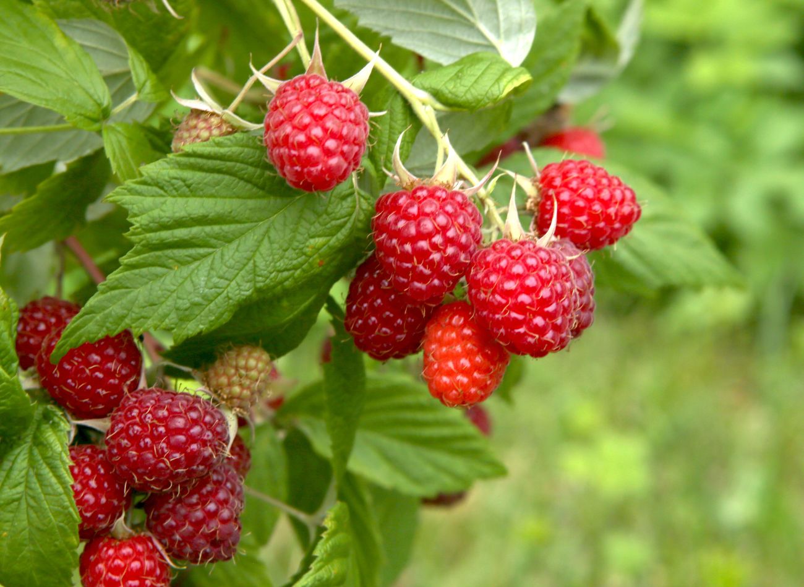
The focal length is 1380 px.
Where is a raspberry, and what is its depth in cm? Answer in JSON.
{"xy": [166, 439], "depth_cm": 23.3}
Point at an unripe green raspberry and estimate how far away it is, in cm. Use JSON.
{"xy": [240, 377], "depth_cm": 24.7}
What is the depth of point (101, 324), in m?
0.228
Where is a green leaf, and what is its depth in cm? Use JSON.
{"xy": [219, 242], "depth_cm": 23.9}
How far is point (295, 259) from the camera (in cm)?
24.0
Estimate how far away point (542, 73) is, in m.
0.310
